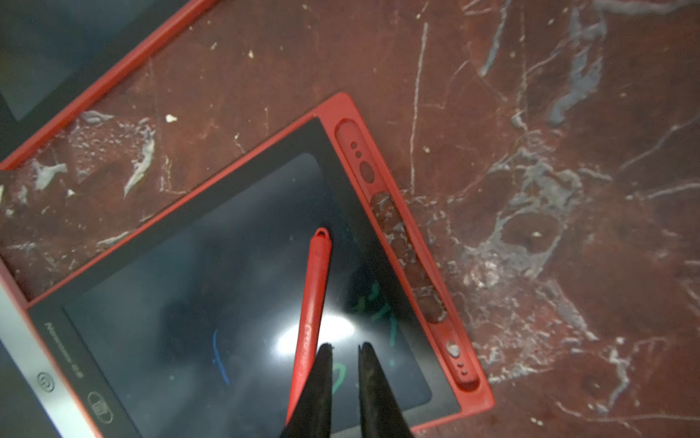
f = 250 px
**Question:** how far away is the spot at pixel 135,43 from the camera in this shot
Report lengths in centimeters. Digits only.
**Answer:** 11.1

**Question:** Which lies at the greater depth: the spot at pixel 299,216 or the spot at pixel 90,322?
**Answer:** spot at pixel 90,322

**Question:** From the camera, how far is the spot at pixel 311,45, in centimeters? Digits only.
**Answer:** 10.2

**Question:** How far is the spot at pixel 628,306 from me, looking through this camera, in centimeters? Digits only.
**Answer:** 9.8

